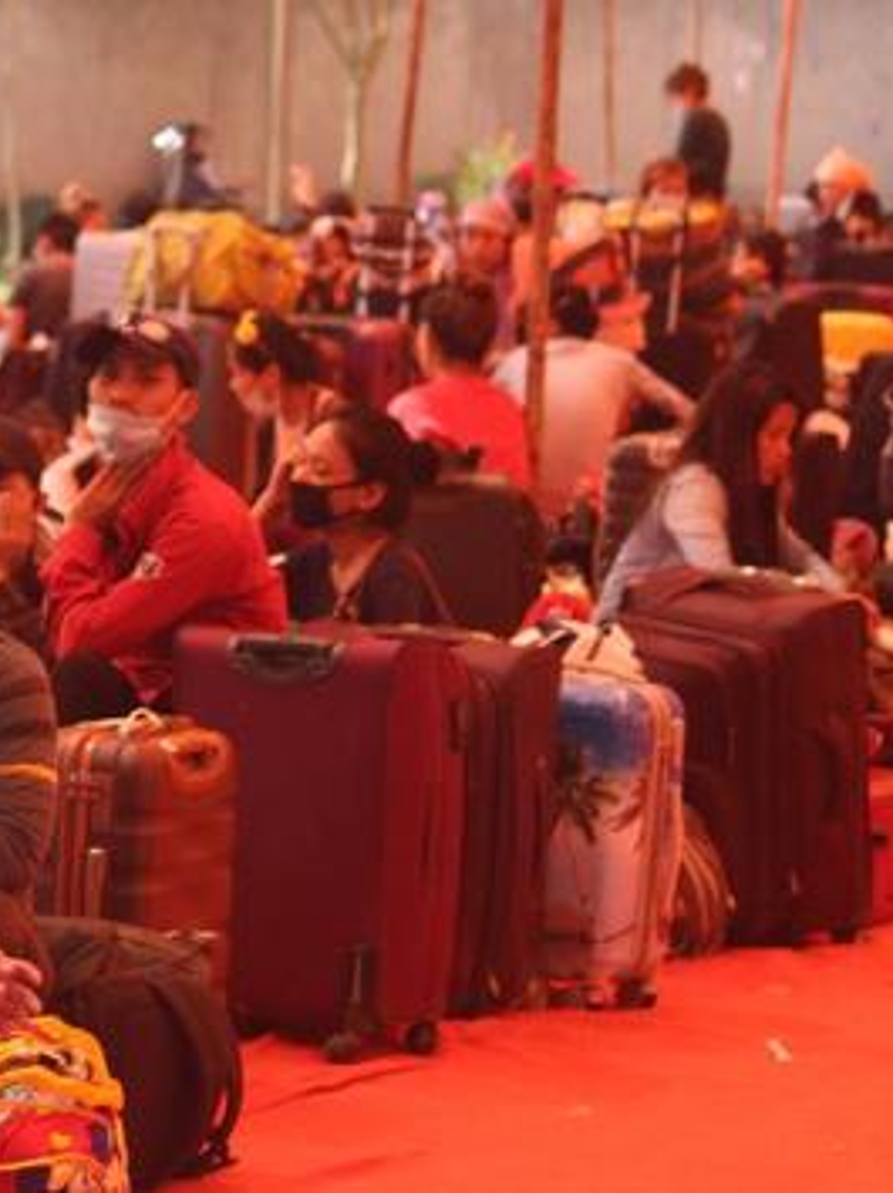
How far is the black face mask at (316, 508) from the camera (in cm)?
1110.2
